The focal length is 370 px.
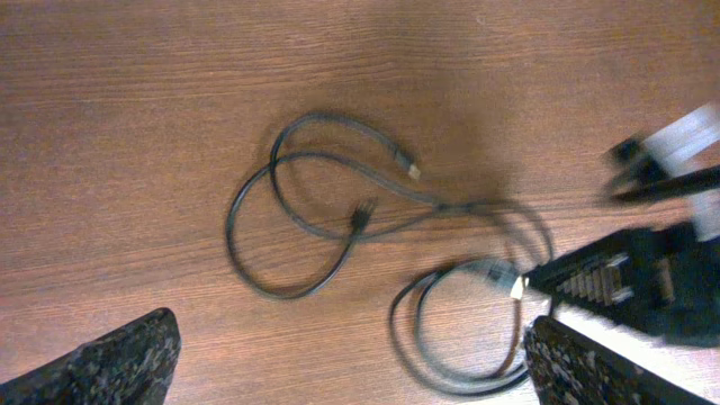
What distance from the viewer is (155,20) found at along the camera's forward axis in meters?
0.349

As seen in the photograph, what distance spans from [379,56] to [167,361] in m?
0.341

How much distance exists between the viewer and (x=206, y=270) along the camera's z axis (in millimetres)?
334

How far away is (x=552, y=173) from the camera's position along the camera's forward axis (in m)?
0.372

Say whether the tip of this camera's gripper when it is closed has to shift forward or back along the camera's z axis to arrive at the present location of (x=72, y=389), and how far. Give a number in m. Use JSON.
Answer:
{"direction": "back", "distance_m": 0.035}

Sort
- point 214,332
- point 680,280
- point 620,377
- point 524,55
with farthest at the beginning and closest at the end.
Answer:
point 524,55 > point 214,332 > point 680,280 > point 620,377

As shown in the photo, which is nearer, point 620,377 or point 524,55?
point 620,377

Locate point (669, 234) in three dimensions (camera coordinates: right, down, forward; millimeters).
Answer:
(174, 18, 204)

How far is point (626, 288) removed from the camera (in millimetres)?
217

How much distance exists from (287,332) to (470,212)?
0.209 metres

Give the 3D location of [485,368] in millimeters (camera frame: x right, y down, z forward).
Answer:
(120, 159, 350)

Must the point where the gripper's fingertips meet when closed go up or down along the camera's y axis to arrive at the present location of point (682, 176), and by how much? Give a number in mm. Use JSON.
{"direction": "up", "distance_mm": 50}

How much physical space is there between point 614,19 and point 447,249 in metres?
0.314

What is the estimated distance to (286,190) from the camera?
347 millimetres

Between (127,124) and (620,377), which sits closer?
(620,377)

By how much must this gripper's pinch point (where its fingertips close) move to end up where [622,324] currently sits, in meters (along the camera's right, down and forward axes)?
(0.160, 0.040, 0.124)

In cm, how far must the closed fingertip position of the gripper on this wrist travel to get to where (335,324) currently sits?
25.9

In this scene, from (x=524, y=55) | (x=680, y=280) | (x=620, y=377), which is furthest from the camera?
(x=524, y=55)

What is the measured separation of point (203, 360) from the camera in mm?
328

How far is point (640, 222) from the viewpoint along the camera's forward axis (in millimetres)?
375

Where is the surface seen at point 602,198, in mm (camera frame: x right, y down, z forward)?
(250, -5, 375)

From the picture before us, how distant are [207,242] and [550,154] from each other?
349 mm

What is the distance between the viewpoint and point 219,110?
347 mm

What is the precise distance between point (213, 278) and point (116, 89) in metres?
0.200

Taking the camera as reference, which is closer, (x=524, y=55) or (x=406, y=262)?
(x=406, y=262)

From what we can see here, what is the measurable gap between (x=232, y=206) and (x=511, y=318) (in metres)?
0.289

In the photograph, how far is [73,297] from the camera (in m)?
0.322
